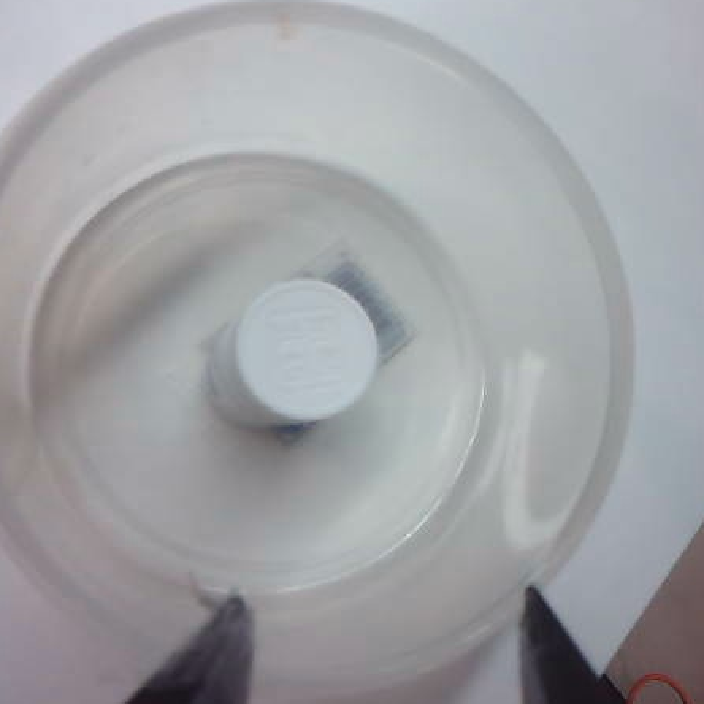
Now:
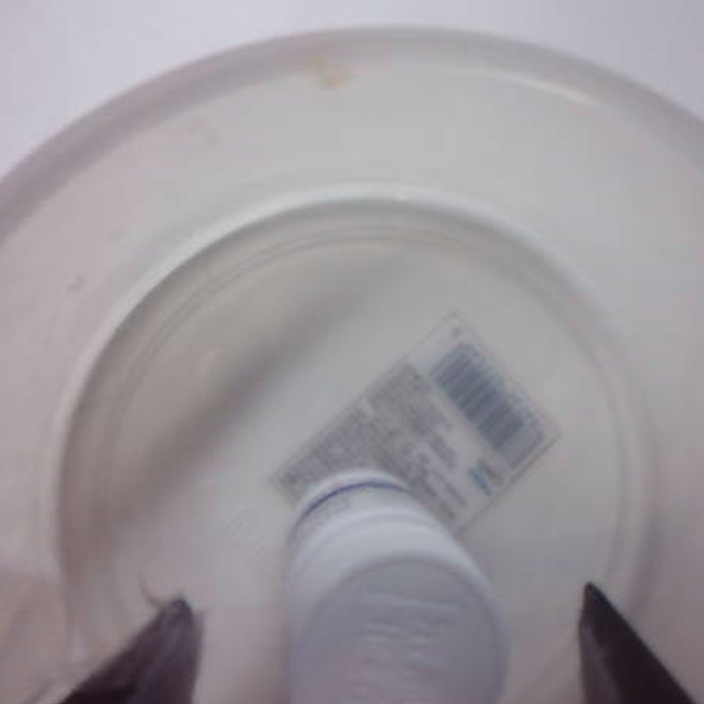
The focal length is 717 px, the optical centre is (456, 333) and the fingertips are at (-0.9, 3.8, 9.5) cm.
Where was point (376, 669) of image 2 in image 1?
[297, 359]
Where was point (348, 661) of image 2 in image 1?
[276, 359]
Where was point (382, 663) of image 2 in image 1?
[300, 354]
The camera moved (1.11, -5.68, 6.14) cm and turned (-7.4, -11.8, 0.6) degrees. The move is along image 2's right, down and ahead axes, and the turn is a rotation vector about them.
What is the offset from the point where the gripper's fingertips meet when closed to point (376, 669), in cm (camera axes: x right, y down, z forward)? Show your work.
Match in image 1: (297, 359)
Lens distortion: small
Without the rotation = (297, 359) rotated by (7.4, 11.8, -0.6) degrees = (447, 267)
Shift in y = 267 - 669 = -402 px
Pixels from centre = 267 - 333 = -66 px
Depth = (focal length * move down - pixels from centre * move ahead) / shift = (717 * (-5.68) - (-66) * 6.14) / (-402) = (-4072.56 - (-405.24)) / (-402) = -3667.32 / (-402) = 9.1 cm
Right of the camera = (x - centre x) * depth / focal length = (376 - 456) * 9.1 / 717 = -1.0 cm
Down from the camera = (y - centre y) * depth / focal length = (669 - 333) * 9.1 / 717 = 4.3 cm
From the fingertips = (right, down, depth) - fingertips = (-1.0, 4.3, 9.1) - (-0.9, 3.8, 9.5) = (-0.1, 0.5, -0.4) cm
Is that point where the fingertips would close? yes
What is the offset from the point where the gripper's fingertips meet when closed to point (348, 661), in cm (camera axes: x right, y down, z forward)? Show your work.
Match in image 1: (276, 359)
Lens distortion: small
Without the rotation = (276, 359) rotated by (7.4, 11.8, -0.6) degrees = (427, 268)
Shift in y = 268 - 661 = -393 px
Pixels from centre = 268 - 333 = -65 px
Depth = (focal length * move down - pixels from centre * move ahead) / shift = (717 * (-5.68) - (-65) * 6.14) / (-393) = (-4072.56 - (-399.1)) / (-393) = -3673.46 / (-393) = 9.3 cm
Right of the camera = (x - centre x) * depth / focal length = (348 - 456) * 9.3 / 717 = -1.4 cm
Down from the camera = (y - centre y) * depth / focal length = (661 - 333) * 9.3 / 717 = 4.3 cm
From the fingertips = (right, down, depth) - fingertips = (-1.4, 4.3, 9.3) - (-0.9, 3.8, 9.5) = (-0.5, 0.5, -0.2) cm
Is that point where the fingertips would close? yes
